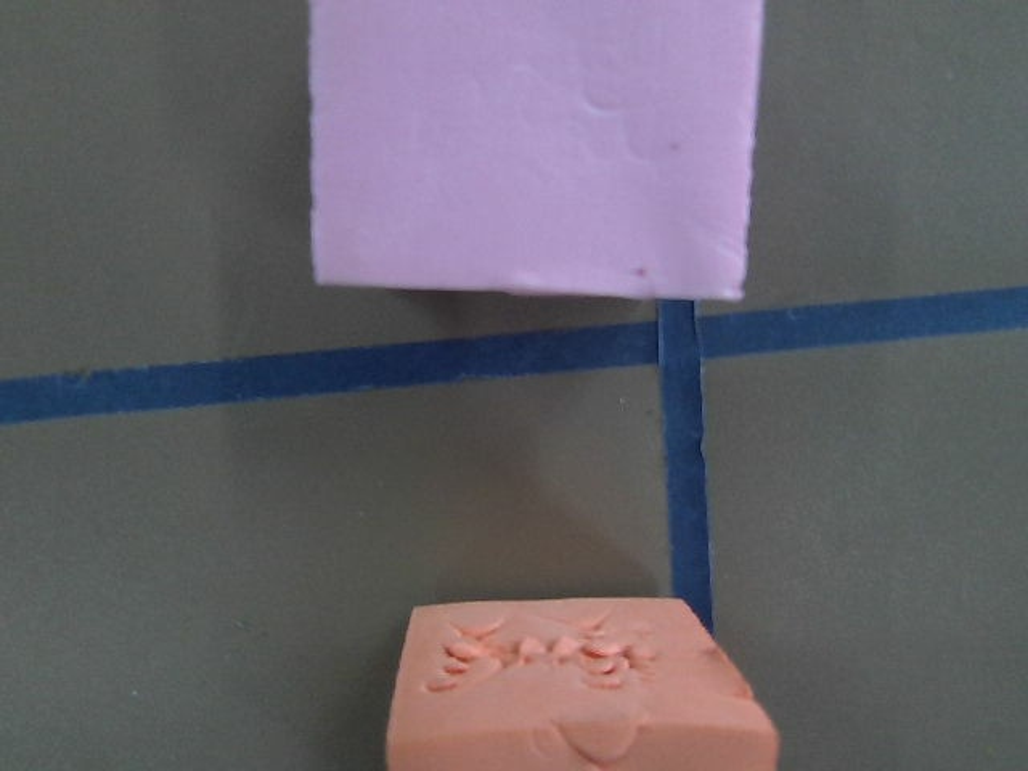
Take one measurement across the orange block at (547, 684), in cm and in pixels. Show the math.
Physical size ≈ 6.0 cm
Edge pixels: (395, 684), (747, 684)
Size in the image = 747 - 395 = 352 px
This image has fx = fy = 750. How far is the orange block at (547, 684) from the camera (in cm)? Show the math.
Depth = focal length × physical size / size in the image = 750 × 6.0 / 352 = 12.8 cm
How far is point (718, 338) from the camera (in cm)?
16.9
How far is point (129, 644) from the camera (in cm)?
17.2
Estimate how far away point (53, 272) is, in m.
0.158
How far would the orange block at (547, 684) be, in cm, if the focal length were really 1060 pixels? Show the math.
Depth = focal length × physical size / size in the image = 1060 × 6.0 / 352 = 18.1 cm
